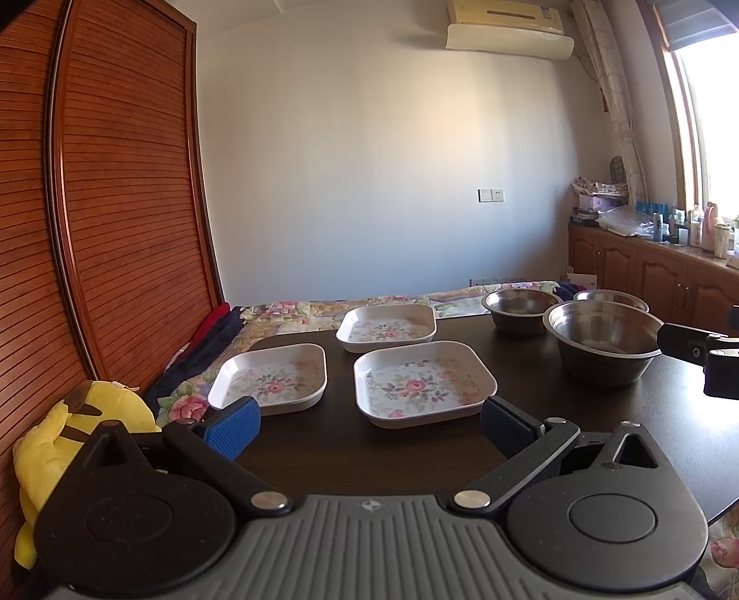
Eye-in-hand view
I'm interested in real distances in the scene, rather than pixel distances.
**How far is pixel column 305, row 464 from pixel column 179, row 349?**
About 0.953 metres apart.

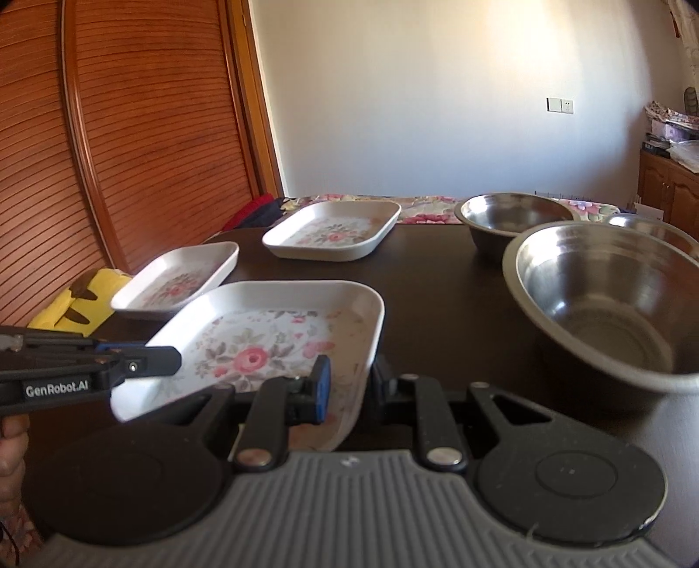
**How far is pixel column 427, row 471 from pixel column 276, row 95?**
About 2.431 metres apart.

